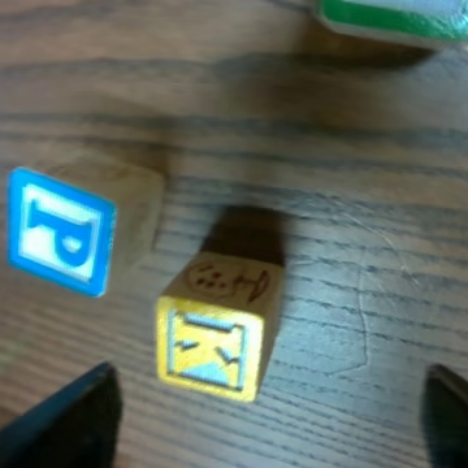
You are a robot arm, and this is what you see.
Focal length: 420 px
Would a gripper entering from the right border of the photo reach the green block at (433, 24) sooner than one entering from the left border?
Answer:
yes
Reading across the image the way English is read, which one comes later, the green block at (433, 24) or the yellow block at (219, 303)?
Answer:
the green block
